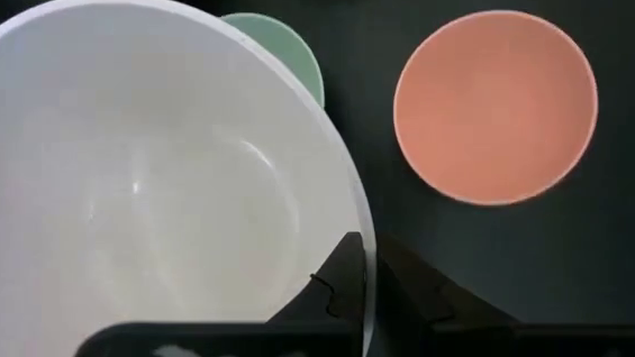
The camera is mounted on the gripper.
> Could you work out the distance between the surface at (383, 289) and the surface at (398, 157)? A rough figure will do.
297 mm
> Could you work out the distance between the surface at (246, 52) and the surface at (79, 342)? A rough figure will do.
138 mm
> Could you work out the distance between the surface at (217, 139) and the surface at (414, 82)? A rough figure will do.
206 mm
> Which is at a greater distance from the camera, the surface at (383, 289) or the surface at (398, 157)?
the surface at (398, 157)
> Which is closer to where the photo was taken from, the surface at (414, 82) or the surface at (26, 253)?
the surface at (26, 253)
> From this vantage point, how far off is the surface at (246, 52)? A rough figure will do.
106 mm
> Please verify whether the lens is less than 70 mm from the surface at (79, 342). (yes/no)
no
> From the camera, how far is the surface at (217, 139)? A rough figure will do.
150 mm
